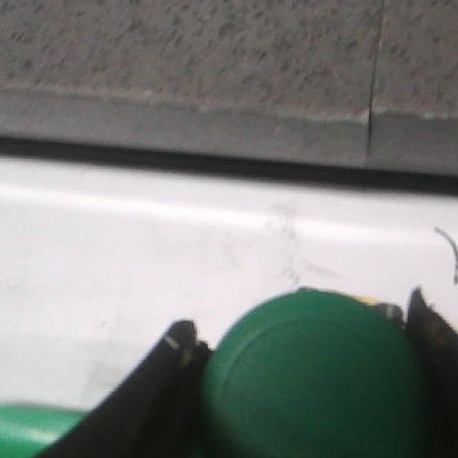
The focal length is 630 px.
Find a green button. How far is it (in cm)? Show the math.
Position in the image: (315, 392)
Endpoints: (203, 403), (425, 403)
Apparent size = 425 − 203 = 222 px
Real size ≈ 3.3 cm
Depth = focal length × real size / apparent size = 630 × 3.3 / 222 = 9.4 cm
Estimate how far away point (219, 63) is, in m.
0.22
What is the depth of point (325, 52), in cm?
22.1
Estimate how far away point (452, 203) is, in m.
0.30
